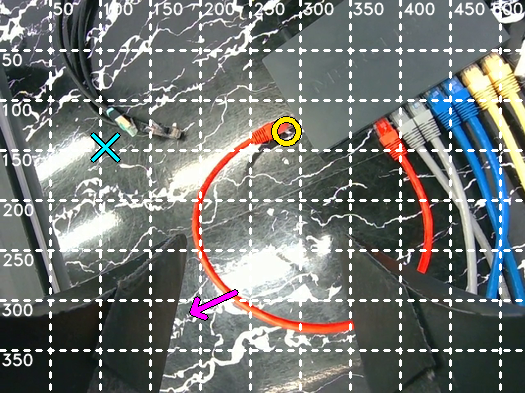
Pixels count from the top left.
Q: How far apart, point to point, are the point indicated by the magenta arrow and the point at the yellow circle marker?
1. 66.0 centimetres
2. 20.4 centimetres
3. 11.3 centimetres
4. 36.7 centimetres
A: 2. 20.4 centimetres
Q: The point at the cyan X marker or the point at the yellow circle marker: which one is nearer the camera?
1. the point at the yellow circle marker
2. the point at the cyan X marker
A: 1. the point at the yellow circle marker
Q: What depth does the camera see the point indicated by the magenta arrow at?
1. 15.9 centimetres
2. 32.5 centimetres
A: 2. 32.5 centimetres
